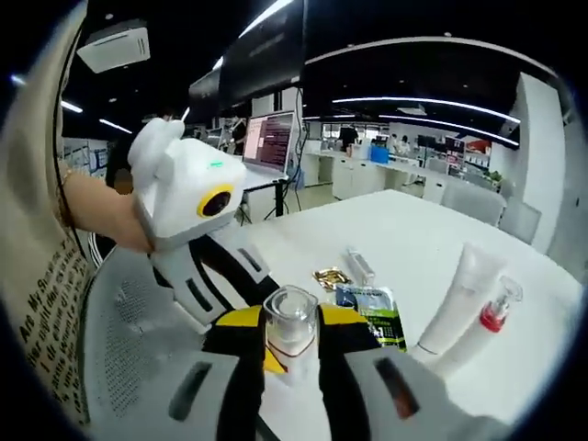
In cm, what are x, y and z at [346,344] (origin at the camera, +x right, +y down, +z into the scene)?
(2.1, 4.9, 6.2)

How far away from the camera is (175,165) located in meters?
0.092

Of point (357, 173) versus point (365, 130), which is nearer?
point (357, 173)

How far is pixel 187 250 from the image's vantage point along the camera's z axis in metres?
0.129

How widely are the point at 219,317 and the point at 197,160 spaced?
0.348 feet

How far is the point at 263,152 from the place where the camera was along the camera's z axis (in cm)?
73.2

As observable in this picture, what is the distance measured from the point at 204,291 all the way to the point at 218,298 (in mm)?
11

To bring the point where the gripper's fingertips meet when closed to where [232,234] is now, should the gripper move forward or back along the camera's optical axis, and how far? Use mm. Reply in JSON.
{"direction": "forward", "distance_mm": 37}

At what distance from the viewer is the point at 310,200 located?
10.294 feet

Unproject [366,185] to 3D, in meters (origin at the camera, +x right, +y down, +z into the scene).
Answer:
(1.088, -0.515, 2.673)

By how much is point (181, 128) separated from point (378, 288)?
39.9 centimetres

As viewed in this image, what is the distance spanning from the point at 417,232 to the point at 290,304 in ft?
2.043

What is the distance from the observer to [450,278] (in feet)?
1.096

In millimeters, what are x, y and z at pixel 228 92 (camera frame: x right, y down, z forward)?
(-284, -569, 689)

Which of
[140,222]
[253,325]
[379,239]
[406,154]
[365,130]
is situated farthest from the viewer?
[365,130]

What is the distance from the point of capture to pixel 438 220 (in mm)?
654

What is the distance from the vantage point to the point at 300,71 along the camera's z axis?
390 millimetres

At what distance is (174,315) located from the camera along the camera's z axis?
0.828ft

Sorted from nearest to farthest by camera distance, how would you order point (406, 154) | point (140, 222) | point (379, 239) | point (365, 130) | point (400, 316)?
point (140, 222) < point (400, 316) < point (379, 239) < point (406, 154) < point (365, 130)

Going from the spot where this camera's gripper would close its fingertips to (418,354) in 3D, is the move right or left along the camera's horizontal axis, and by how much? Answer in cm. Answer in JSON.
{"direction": "right", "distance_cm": 18.1}

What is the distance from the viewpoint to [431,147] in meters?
3.864

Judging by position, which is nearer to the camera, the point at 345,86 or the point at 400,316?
the point at 400,316

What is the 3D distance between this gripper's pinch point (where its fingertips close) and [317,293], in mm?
233

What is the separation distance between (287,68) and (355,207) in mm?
593

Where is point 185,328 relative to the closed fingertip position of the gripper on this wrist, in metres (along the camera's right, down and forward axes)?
(-0.182, 0.118, 0.110)

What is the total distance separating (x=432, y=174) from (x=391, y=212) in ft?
7.298

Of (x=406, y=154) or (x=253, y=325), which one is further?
(x=406, y=154)
